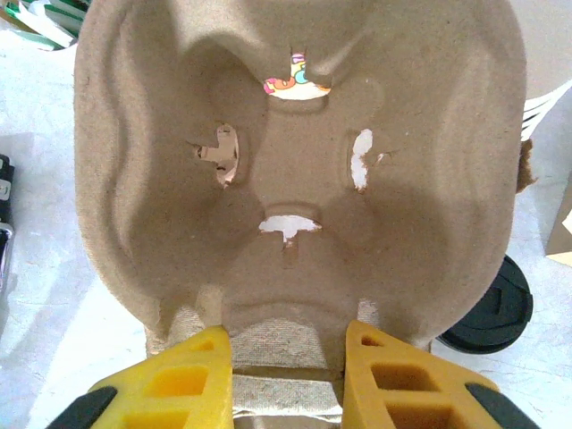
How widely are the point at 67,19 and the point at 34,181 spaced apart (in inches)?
11.28

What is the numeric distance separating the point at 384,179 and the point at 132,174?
7.3 cm

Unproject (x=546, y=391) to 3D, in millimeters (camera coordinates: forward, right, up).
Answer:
(309, 235, -156)

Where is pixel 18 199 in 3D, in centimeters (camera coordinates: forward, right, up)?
(50.6, -38.3, 2.3)

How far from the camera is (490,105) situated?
0.08 meters

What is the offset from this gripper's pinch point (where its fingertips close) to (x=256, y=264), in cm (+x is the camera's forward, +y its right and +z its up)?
(0.9, -0.9, 2.1)

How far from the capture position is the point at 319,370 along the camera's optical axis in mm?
81

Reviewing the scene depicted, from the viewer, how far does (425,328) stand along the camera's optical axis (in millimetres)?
85

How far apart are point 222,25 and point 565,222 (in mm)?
304

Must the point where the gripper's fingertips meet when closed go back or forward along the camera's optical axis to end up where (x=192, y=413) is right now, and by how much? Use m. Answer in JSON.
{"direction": "back", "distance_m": 0.037}

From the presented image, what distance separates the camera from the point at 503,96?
8.0 centimetres

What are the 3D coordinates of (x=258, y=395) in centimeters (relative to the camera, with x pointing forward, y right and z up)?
(8.0, -0.5, -4.1)

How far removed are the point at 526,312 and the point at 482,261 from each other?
0.781 ft

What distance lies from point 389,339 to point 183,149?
0.07 m

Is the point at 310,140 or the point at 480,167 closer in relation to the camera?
the point at 480,167

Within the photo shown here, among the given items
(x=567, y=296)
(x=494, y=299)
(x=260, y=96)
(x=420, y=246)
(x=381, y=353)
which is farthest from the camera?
(x=567, y=296)

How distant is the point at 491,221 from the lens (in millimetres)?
82

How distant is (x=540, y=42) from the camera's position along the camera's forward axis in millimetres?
200

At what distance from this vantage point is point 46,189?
49.6cm

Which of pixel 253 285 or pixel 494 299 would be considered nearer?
pixel 253 285

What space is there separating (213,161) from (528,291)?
27.4 cm

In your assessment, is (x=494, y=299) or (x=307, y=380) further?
(x=494, y=299)

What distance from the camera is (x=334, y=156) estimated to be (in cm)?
12.2

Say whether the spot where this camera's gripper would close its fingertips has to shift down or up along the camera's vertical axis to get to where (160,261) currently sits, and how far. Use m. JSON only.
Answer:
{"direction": "up", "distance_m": 0.023}

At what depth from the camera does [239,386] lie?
0.08 meters

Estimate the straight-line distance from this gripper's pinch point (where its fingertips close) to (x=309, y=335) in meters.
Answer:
0.01

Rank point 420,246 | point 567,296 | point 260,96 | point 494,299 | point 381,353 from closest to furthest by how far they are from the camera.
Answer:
point 381,353 < point 420,246 < point 260,96 < point 494,299 < point 567,296
